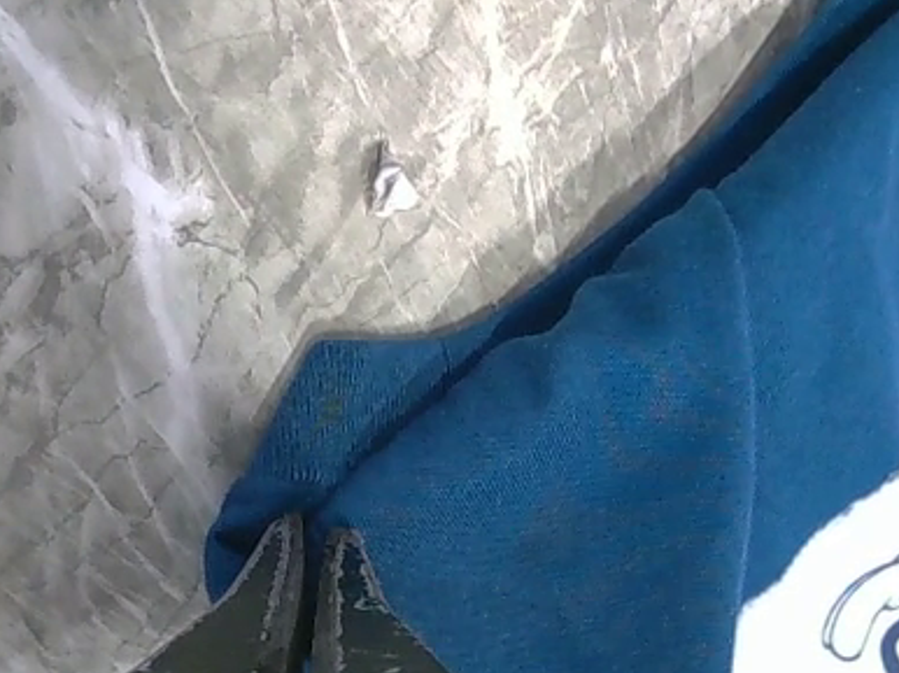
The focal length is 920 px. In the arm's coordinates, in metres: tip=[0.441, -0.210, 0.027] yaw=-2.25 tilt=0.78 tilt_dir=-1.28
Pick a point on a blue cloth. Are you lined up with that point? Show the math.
Blue cloth: at (639, 459)
Going straight down, the gripper lands at: (289, 523)
Gap right in the image ≈ 0.059 m
Gap up in the image ≈ 0.010 m
Image right, in the arm's axes = (cos(yaw), sin(yaw)) = (cos(-2.25), sin(-2.25)) = (-0.628, -0.778)
Image up, in the arm's axes = (-sin(yaw), cos(yaw)) = (0.778, -0.628)
Move = gap right × image right + gap up × image up = 0.059 × (-0.628, -0.778) + 0.010 × (0.778, -0.628) = (-0.029, -0.052) m
New position = tip + move = (0.441, -0.210) + (-0.029, -0.052) = (0.412, -0.262) m
Distance to move = √((-0.029)² + (-0.052)²) = 0.060 m
Lined up (within 0.02 m)? 0.060 ≥ 0.02, so no
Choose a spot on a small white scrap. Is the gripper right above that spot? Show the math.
Small white scrap: at (387, 180)
Going straight down, the gripper lands at: (289, 523)
Gap right in the image ≈ 0.017 m
Gap up in the image ≈ 0.059 m
Image right, in the arm's axes = (cos(yaw), sin(yaw)) = (cos(-2.25), sin(-2.25)) = (-0.628, -0.778)
Image up, in the arm's axes = (-sin(yaw), cos(yaw)) = (0.778, -0.628)
Move = gap right × image right + gap up × image up = 0.017 × (-0.628, -0.778) + 0.059 × (0.778, -0.628) = (0.035, -0.050) m
New position = tip + move = (0.441, -0.210) + (0.035, -0.050) = (0.476, -0.260) m
Distance to move = √(0.035² + (-0.050)²) = 0.061 m
Lined up (within 0.02 m)? 0.061 ≥ 0.02, so no
